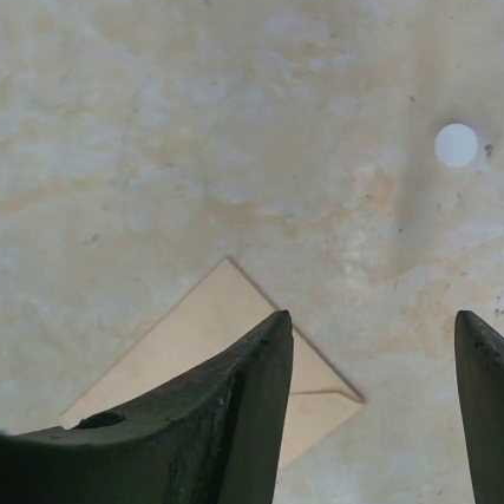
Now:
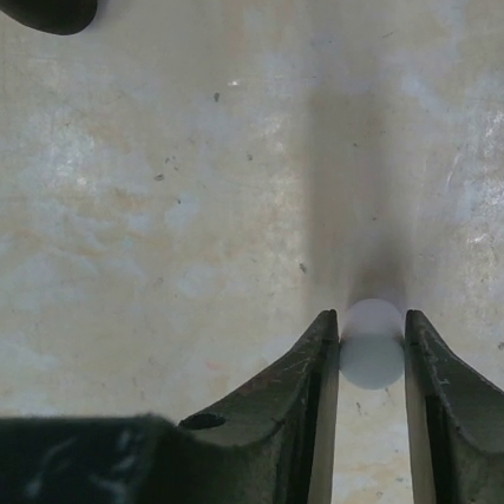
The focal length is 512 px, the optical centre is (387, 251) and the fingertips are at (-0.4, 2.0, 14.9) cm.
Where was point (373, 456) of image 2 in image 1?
[447, 250]
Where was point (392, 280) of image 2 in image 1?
[467, 110]
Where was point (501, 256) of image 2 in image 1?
out of view
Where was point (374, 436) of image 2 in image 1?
[447, 233]
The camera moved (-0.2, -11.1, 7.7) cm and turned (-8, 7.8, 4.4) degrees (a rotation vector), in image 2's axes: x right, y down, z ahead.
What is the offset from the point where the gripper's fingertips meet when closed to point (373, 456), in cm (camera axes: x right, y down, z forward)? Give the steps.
Same point in image 1: (447, 250)
Lens distortion: small
Corrected for the turn = (447, 250) rotated by (8, -7.8, -4.4) degrees = (374, 176)
Disparity in y = 176 - 456 = -280 px
Pixels from centre = 176 - 251 = -75 px
Depth = (focal length · move down - pixels from centre · move ahead) / disparity = (512 · (-11.1) - (-75) · 7.7) / (-280) = (-5683.2 - (-577.5)) / (-280) = -5105.7 / (-280) = 18.2 cm
Right of the camera = (x - centre x) · depth / focal length = (373 - 387) · 18.2 / 512 = -0.5 cm
Down from the camera = (y - centre y) · depth / focal length = (456 - 251) · 18.2 / 512 = 7.3 cm
Offset = (right, down, depth) - fingertips = (-0.5, 7.3, 18.2) - (-0.4, 2.0, 14.9) = (-0.1, 5.3, 3.3) cm
Is that point where the fingertips would close? no
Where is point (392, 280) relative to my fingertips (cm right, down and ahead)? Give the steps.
Same point in image 1: (467, 110)
Lens distortion: small
Corrected for the turn = (467, 110) rotated by (8, -7.8, -4.4) degrees = (385, 28)
Disparity in y = 28 - 280 = -252 px
Pixels from centre = 28 - 251 = -223 px
Depth = (focal length · move down - pixels from centre · move ahead) / disparity = (512 · (-11.1) - (-223) · 7.7) / (-252) = (-5683.2 - (-1717.1)) / (-252) = -3966.1 / (-252) = 15.7 cm
Right of the camera = (x - centre x) · depth / focal length = (392 - 387) · 15.7 / 512 = 0.2 cm
Down from the camera = (y - centre y) · depth / focal length = (280 - 251) · 15.7 / 512 = 0.9 cm
Offset = (right, down, depth) - fingertips = (0.2, 0.9, 15.7) - (-0.4, 2.0, 14.9) = (0.6, -1.1, 0.8) cm
Is that point where the fingertips would close? maybe
